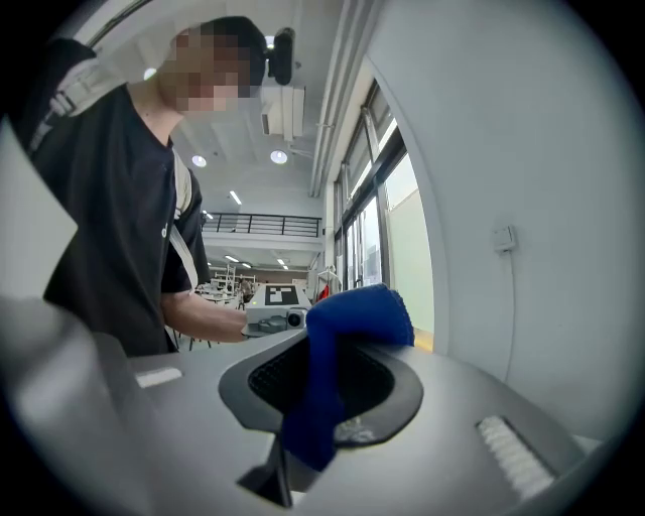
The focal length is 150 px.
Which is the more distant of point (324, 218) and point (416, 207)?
point (324, 218)
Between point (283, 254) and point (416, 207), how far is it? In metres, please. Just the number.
5.8
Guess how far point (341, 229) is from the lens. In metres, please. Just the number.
3.7
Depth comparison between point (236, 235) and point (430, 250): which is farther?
point (236, 235)
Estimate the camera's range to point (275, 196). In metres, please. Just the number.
5.9
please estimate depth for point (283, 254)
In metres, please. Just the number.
6.4
